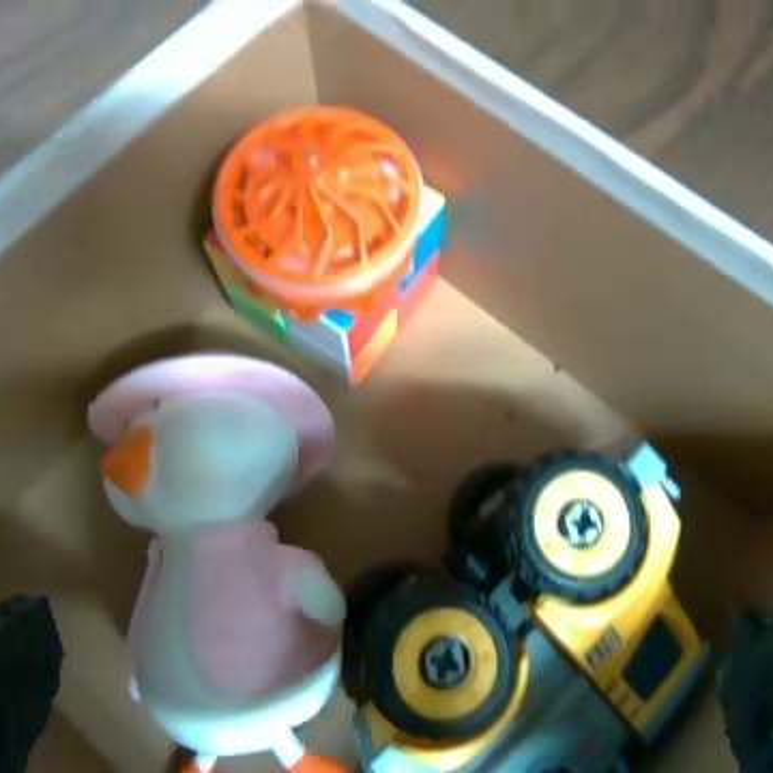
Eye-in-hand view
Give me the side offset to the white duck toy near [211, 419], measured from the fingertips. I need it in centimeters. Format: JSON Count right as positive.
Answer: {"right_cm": -4.0}
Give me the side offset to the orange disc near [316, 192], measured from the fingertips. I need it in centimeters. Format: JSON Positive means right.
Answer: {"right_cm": -1.3}
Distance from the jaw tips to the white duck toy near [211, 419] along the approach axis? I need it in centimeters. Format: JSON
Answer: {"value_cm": 8.1}
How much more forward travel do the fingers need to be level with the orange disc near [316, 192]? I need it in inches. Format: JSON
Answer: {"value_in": 3.7}
